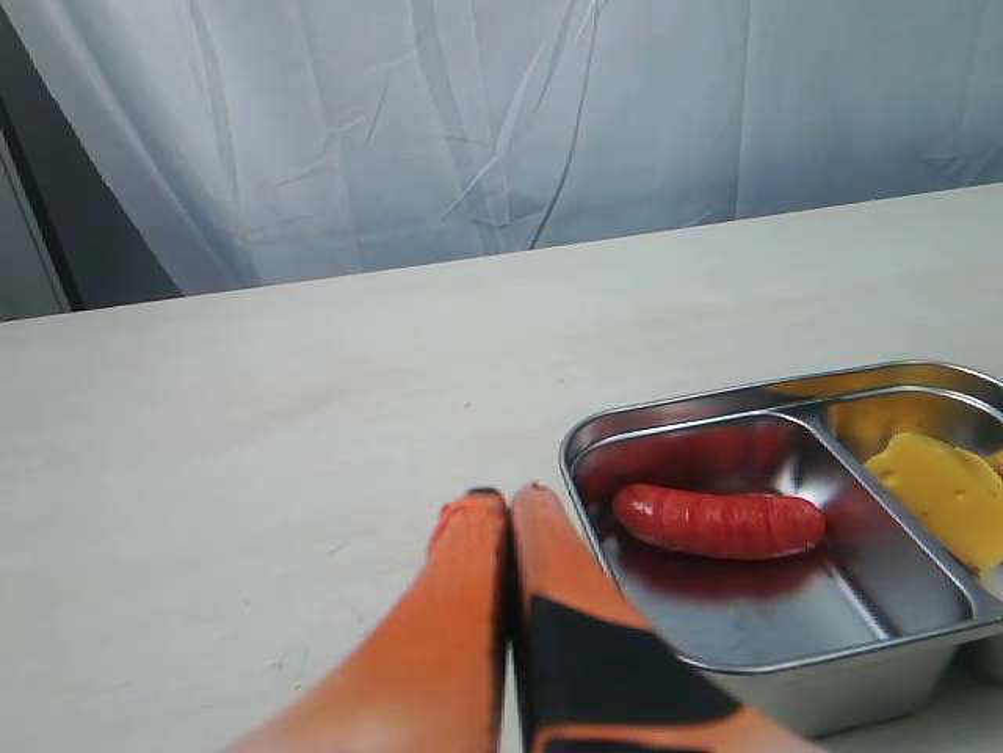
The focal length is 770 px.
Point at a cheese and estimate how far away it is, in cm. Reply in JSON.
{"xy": [948, 487], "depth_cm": 33.7}
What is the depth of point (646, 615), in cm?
33.7
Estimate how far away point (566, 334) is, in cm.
55.7
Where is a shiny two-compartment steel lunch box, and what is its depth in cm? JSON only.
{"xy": [900, 611], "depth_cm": 31.2}
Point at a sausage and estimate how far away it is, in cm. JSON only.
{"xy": [729, 526], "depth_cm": 34.8}
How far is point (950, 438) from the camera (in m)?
0.38
